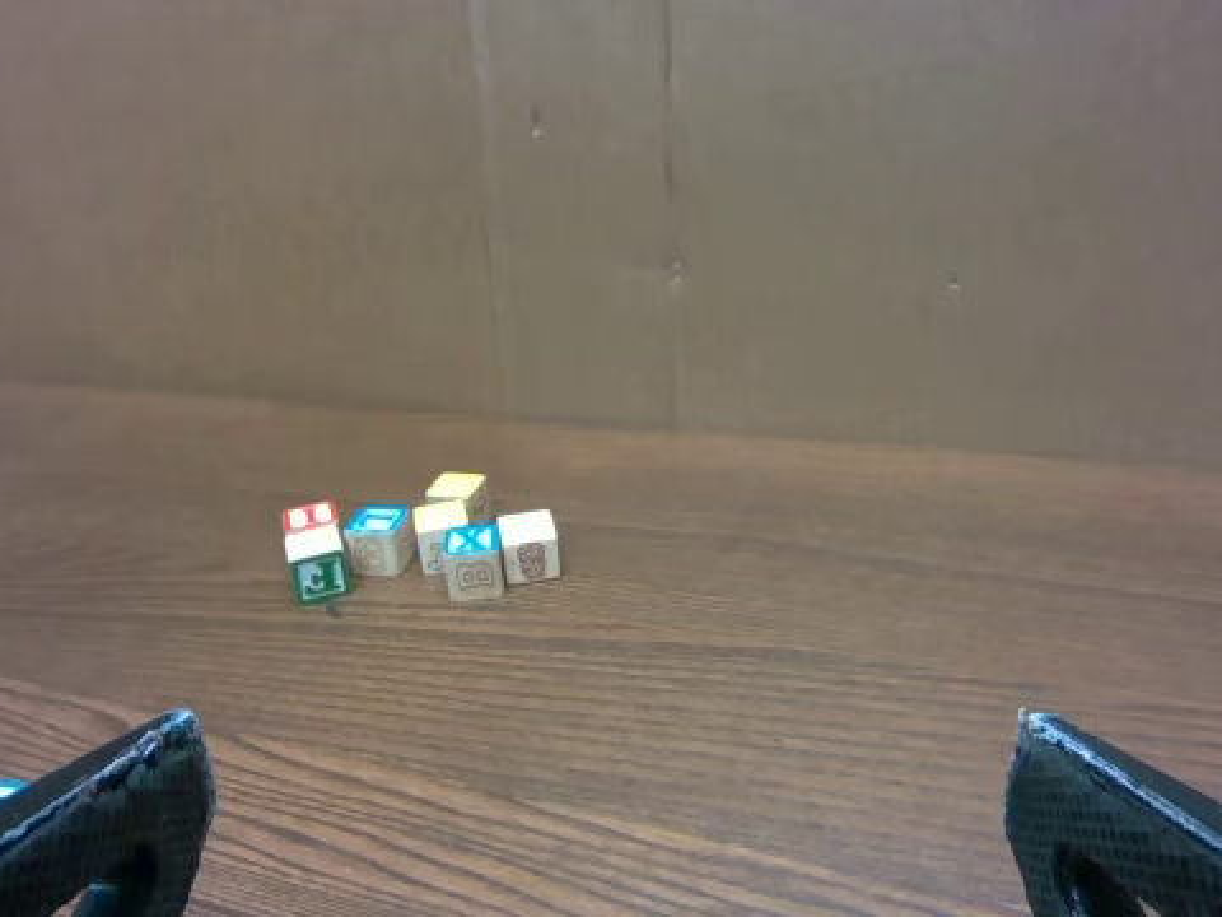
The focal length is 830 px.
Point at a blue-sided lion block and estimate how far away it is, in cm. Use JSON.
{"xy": [472, 548], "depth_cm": 44.9}
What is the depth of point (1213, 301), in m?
0.51
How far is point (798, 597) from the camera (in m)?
0.44
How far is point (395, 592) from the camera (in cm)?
46.9
